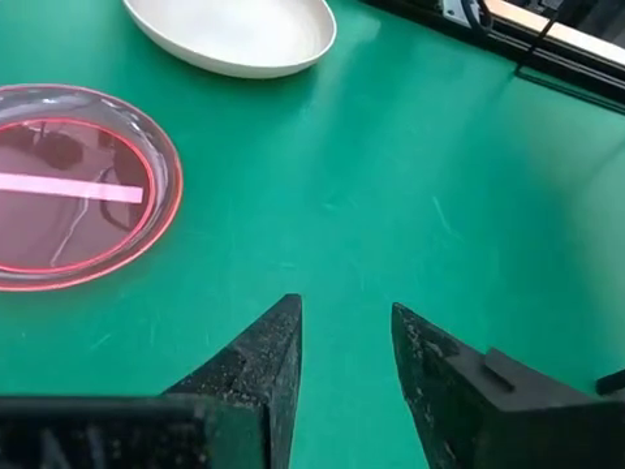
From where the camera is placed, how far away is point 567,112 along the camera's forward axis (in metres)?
0.496

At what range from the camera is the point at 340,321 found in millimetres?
262

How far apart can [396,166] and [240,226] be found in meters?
0.152

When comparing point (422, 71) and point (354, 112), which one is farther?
point (422, 71)

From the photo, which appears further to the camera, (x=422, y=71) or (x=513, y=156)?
(x=422, y=71)

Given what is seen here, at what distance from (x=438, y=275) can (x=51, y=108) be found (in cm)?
29.2

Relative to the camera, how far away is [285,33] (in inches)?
16.40

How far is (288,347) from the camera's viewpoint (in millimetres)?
77

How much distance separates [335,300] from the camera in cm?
26.9

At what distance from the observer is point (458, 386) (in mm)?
69

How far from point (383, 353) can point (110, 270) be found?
0.167 metres

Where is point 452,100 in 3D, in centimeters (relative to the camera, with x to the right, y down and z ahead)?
(14.5, -13.8, 44.4)

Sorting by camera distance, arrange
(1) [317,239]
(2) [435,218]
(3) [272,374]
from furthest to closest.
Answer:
(2) [435,218]
(1) [317,239]
(3) [272,374]

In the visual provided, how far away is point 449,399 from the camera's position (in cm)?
7.2

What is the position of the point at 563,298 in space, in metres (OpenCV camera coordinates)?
(0.191, 0.049, 0.326)

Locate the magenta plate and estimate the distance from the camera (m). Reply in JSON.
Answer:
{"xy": [31, 184], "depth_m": 0.253}

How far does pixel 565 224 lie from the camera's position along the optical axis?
377 millimetres

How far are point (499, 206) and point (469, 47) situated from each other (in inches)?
10.19
